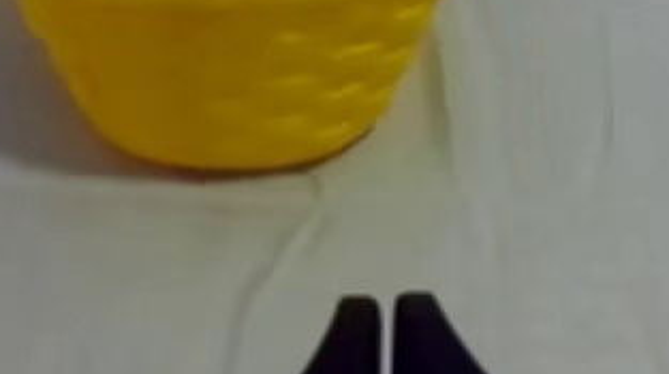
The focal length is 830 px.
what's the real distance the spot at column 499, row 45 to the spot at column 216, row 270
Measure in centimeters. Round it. About 21 cm apart.
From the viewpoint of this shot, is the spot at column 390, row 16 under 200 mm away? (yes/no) no
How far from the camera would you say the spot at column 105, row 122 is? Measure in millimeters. 349 mm or so.
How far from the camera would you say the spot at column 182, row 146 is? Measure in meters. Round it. It's 0.35 m away.
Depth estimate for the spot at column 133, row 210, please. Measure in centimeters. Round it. Maybe 35 cm.
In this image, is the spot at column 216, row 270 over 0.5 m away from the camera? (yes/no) no
